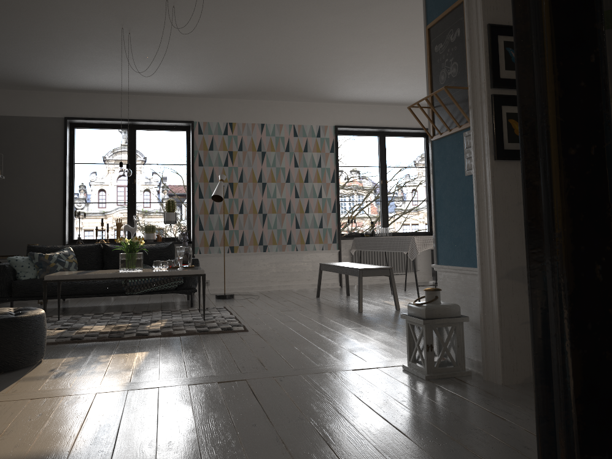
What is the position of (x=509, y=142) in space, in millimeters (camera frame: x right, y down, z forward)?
(1102, -473, 2911)

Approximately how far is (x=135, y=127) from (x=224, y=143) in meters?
1.37

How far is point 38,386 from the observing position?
10.1ft

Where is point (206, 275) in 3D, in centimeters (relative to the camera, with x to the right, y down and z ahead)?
(-150, 68, 824)

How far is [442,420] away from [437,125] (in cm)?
187

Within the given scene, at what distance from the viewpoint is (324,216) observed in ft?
28.7

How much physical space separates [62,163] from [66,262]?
1.97m

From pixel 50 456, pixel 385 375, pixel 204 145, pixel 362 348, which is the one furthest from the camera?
pixel 204 145

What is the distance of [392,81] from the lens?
25.0 ft

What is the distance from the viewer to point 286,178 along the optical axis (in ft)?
28.2

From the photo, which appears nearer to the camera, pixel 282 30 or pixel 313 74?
pixel 282 30

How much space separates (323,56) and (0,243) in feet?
16.7

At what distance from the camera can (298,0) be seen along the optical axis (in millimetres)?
4939

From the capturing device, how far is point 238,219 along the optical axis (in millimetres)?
8387

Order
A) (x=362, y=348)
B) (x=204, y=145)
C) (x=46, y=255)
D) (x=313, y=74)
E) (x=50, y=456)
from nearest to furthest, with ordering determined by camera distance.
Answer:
(x=50, y=456)
(x=362, y=348)
(x=46, y=255)
(x=313, y=74)
(x=204, y=145)

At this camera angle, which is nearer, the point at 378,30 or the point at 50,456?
the point at 50,456

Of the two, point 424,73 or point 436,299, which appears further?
point 424,73

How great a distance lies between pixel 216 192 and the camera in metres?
7.25

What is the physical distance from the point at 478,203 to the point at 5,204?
690cm

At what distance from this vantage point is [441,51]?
338 centimetres

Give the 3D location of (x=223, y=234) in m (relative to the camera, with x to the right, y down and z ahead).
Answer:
(-1.14, 0.06, 7.53)

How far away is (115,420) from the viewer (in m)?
2.48

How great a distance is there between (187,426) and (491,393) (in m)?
1.46
